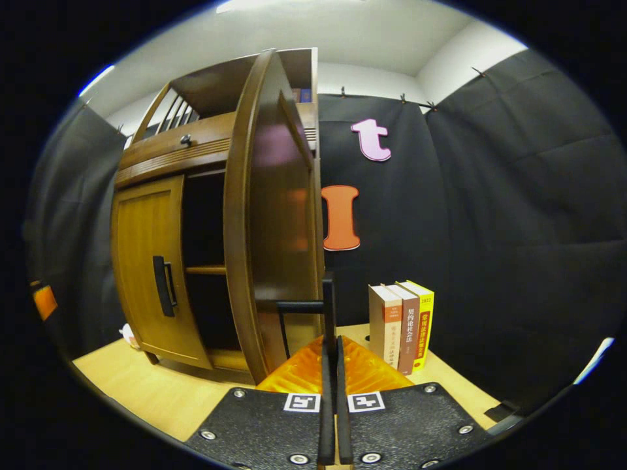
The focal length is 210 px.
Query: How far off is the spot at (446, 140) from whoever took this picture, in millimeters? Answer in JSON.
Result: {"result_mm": 890}
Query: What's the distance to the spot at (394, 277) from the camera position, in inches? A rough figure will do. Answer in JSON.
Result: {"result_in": 34}
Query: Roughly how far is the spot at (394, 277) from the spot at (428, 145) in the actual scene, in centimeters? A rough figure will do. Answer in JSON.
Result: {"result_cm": 82}
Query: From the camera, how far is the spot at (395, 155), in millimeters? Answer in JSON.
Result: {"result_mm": 900}
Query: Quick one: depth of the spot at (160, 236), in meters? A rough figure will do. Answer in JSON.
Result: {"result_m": 0.25}
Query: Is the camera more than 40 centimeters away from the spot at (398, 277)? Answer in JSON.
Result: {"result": true}
